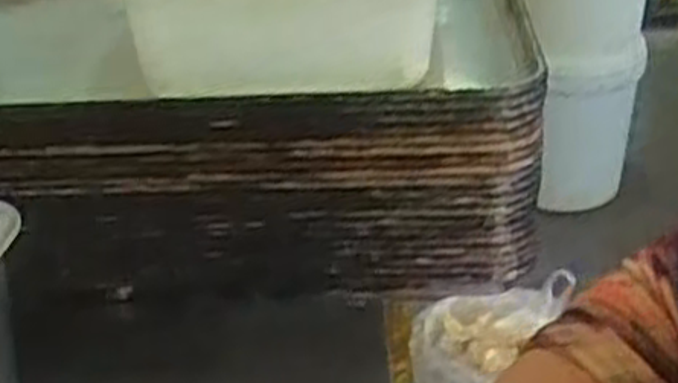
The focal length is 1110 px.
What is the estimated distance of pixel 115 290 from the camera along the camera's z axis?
2.992 ft

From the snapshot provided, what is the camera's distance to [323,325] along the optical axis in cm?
93.9

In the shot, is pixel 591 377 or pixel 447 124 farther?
pixel 447 124

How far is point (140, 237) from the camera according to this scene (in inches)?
35.14

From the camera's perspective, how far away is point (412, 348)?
76.26 inches

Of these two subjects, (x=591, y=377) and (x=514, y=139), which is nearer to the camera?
(x=591, y=377)

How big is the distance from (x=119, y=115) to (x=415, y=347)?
1.177 metres

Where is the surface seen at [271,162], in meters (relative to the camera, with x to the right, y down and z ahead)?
(-0.053, -0.022, 0.874)

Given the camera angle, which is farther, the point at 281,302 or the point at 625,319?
the point at 281,302

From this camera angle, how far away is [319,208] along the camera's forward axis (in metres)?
0.895

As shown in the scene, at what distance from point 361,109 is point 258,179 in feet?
0.319

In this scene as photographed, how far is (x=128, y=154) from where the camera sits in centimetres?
86.1

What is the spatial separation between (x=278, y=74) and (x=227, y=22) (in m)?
0.063

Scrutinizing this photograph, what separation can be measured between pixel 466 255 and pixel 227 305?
7.84 inches

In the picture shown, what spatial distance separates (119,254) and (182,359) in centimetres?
11.1

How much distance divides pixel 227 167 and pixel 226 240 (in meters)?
0.065

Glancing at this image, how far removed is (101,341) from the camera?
924mm

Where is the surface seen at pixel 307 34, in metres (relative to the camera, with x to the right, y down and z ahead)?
(-0.026, -0.121, 0.880)

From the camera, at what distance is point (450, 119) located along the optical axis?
0.862m

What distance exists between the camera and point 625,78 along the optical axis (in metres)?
2.762

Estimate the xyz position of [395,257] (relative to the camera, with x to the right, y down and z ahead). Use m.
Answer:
(0.045, 0.054, 0.917)
